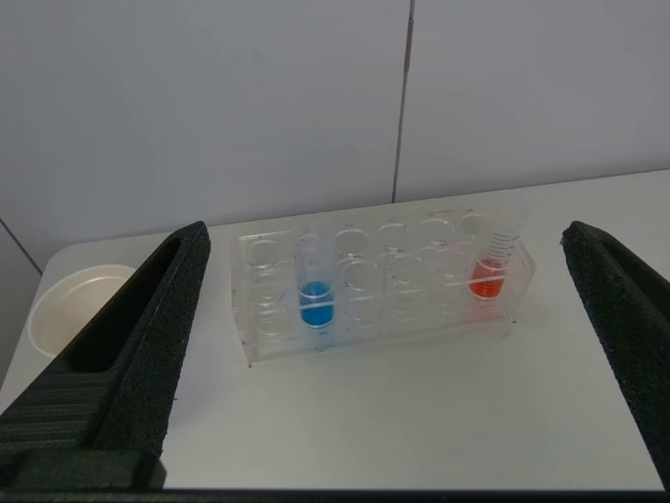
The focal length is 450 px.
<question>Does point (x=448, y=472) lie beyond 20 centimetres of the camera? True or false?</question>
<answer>true</answer>
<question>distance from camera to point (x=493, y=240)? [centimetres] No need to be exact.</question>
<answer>34 centimetres, roughly.</answer>
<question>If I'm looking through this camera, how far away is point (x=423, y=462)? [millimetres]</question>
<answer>Estimated at 335 millimetres.</answer>
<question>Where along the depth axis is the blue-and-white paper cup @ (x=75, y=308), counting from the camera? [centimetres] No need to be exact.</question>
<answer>Around 35 centimetres.</answer>
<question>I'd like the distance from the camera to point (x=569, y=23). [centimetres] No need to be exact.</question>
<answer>It's about 41 centimetres away.</answer>
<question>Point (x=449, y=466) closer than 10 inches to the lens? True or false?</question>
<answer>false</answer>
